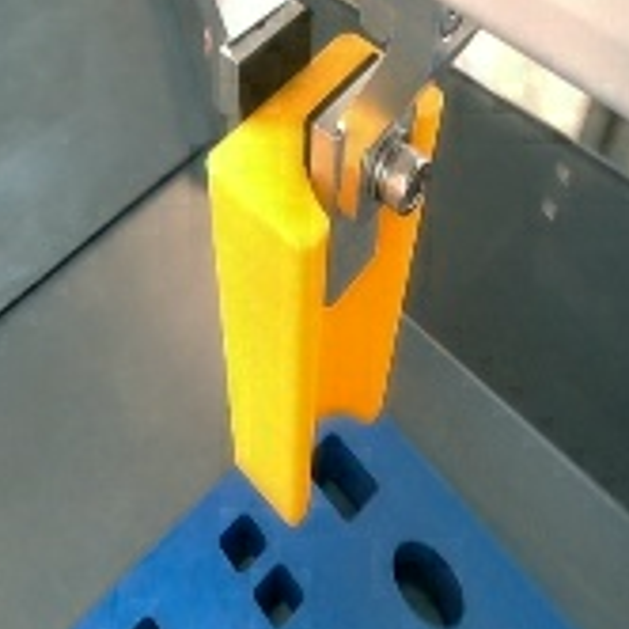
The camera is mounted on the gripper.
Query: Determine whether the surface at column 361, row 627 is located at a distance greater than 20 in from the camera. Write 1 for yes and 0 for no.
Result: 0
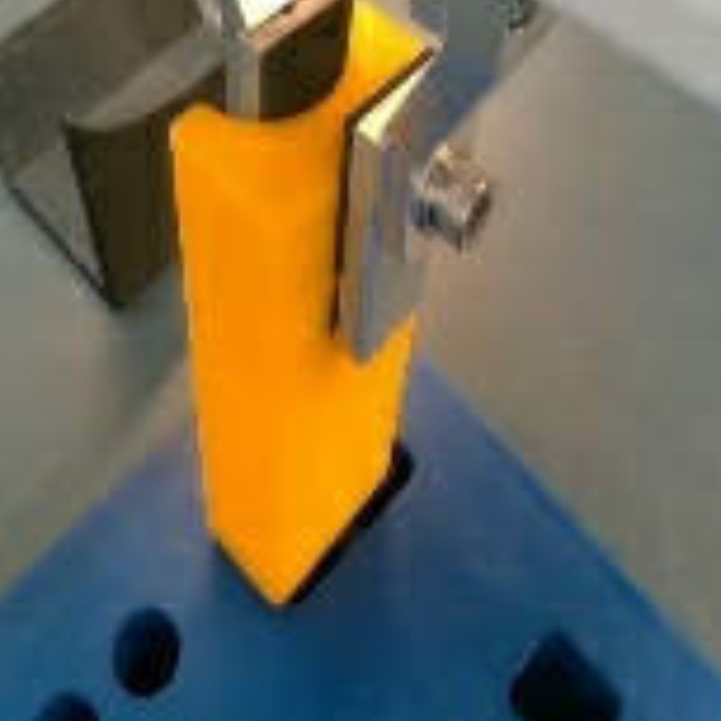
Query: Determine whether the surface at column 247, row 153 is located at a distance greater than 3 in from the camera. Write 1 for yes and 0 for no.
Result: 1
